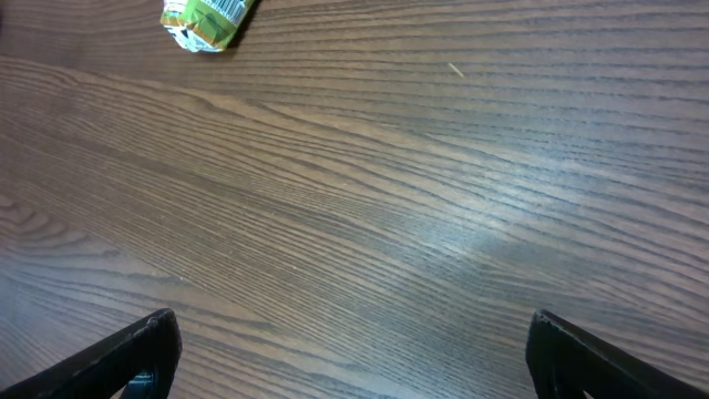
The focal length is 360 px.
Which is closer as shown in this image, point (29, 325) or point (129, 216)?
point (129, 216)

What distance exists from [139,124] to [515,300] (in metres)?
0.358

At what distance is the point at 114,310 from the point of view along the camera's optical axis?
1.089ft

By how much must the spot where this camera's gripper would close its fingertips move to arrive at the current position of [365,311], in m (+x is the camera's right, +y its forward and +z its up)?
(0.010, 0.151, -0.043)

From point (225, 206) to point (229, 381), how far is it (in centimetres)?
13.8

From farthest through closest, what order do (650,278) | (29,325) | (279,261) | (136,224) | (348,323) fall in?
1. (29,325)
2. (136,224)
3. (279,261)
4. (348,323)
5. (650,278)

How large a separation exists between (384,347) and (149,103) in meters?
0.308

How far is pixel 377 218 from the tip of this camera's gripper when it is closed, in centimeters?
15.7

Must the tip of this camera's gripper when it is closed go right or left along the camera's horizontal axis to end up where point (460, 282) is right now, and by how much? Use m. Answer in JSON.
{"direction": "right", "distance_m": 0.069}

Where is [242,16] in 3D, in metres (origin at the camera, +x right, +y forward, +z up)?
(-0.092, 0.300, 0.153)

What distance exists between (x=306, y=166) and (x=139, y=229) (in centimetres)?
18.1

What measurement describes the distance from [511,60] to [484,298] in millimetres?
151

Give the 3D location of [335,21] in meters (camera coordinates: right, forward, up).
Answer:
(-0.013, 0.279, 0.138)

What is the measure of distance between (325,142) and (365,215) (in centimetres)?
6.4

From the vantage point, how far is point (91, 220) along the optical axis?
35.6cm

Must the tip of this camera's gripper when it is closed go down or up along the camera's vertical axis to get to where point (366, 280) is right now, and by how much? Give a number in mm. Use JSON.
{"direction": "down", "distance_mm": 22}

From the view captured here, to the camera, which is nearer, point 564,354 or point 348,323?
point 564,354

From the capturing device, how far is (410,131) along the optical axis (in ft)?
0.813

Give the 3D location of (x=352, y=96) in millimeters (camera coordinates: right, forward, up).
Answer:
(1, 267, 75)

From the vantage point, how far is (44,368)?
0.359 meters

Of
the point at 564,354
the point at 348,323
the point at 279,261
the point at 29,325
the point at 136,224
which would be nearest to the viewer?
the point at 564,354

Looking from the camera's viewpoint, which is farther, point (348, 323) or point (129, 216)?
point (129, 216)

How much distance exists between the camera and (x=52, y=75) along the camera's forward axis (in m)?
0.407

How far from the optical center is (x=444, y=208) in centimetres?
23.4

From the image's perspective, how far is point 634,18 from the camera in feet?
0.678

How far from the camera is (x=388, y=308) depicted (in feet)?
0.788

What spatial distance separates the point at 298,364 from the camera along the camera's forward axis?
259 millimetres
